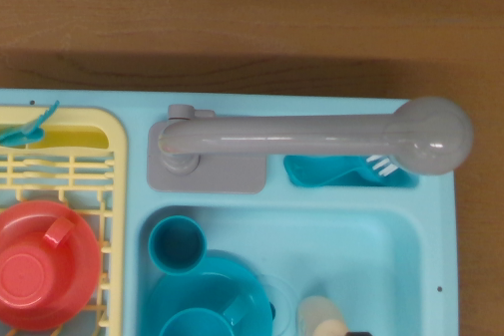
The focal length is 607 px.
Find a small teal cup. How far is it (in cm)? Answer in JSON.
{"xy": [177, 244], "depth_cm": 48.3}
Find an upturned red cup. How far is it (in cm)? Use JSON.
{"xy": [35, 266], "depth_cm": 43.9}
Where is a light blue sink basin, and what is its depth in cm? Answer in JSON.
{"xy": [384, 244], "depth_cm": 49.2}
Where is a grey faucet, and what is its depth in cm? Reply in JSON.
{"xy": [314, 139], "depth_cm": 25.9}
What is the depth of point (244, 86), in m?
0.549
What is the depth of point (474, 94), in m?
0.548
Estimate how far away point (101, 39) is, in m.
0.553
